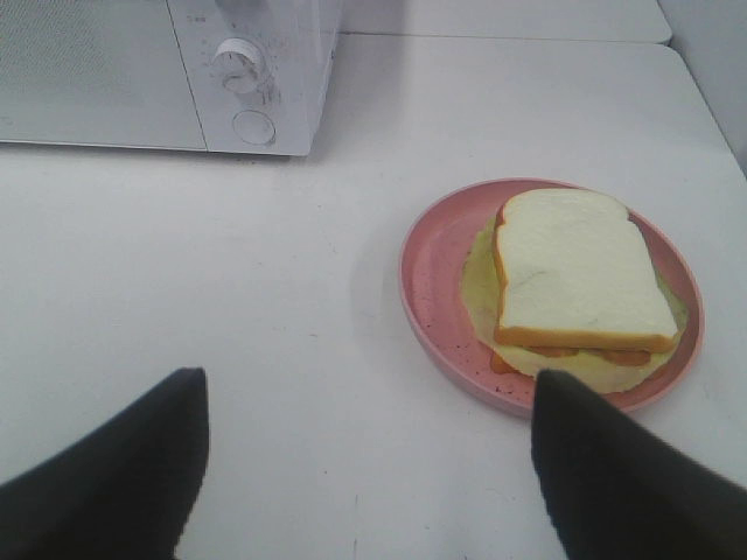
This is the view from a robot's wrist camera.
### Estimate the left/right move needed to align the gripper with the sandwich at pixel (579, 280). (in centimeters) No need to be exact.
14 centimeters right, more or less.

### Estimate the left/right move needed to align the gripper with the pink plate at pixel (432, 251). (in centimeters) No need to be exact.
5 centimeters right, more or less.

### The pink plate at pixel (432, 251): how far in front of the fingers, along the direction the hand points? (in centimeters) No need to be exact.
About 33 centimeters, forward only.

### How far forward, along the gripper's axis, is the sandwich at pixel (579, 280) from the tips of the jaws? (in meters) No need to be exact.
Approx. 0.25 meters.

